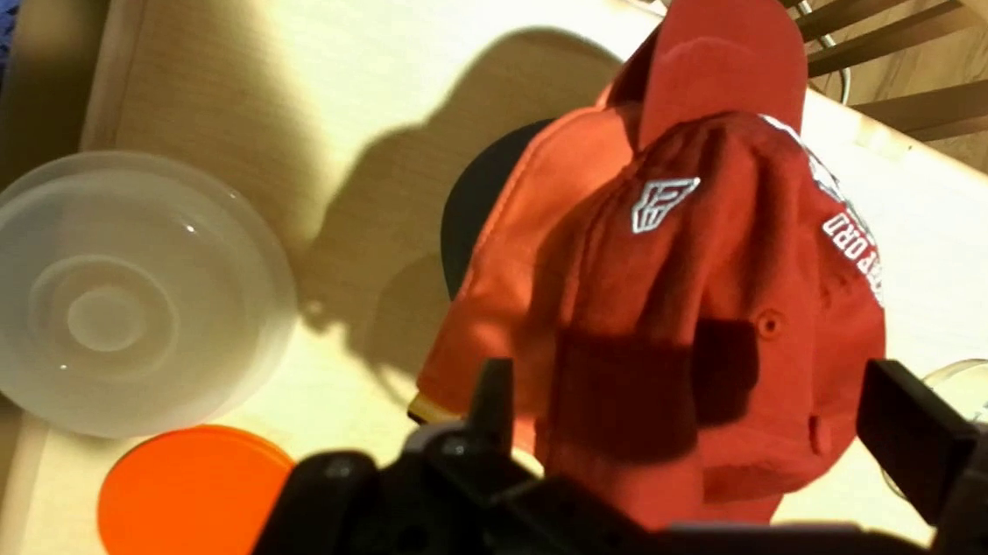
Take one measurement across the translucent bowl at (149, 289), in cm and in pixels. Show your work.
Physical span ≈ 18.9 cm
Edge pixels: (147, 155), (147, 433)
Apparent span = 433 - 155 = 278 px
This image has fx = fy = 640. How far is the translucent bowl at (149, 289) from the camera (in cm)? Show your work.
Distance = focal length × physical span / apparent span = 640 × 18.9 / 278 = 43.5 cm
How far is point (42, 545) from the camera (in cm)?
49.9
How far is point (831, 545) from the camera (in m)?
0.093
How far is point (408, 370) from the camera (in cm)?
51.9
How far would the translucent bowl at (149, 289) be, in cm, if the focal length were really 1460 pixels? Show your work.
Distance = focal length × physical span / apparent span = 1460 × 18.9 / 278 = 99.3 cm
